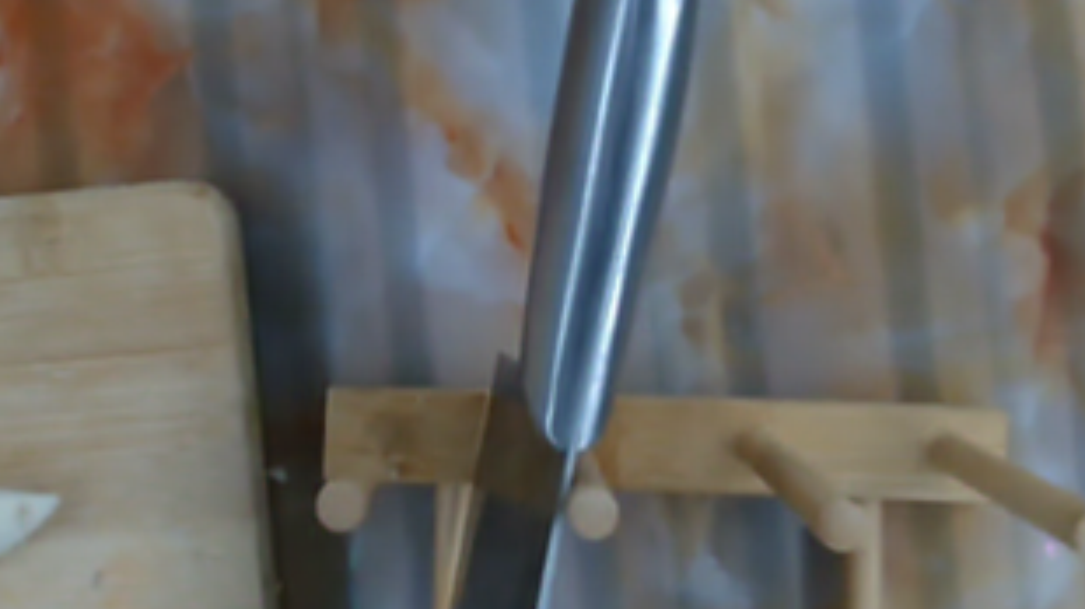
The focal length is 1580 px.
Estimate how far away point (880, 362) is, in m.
0.378
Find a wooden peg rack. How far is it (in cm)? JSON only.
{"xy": [705, 453], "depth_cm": 36.6}
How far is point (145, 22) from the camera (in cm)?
38.2
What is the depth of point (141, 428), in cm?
36.4
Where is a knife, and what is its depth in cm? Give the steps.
Pixel: (621, 99)
Edges: (534, 247), (637, 269)
Size in pixels = sqrt((637 - 534)^2 + (269 - 247)^2) = 105 px
Real size: about 1.9 cm
Distance from the camera = focal length * real size / size in pixels = 1580 * 1.9 / 105 = 28.6 cm
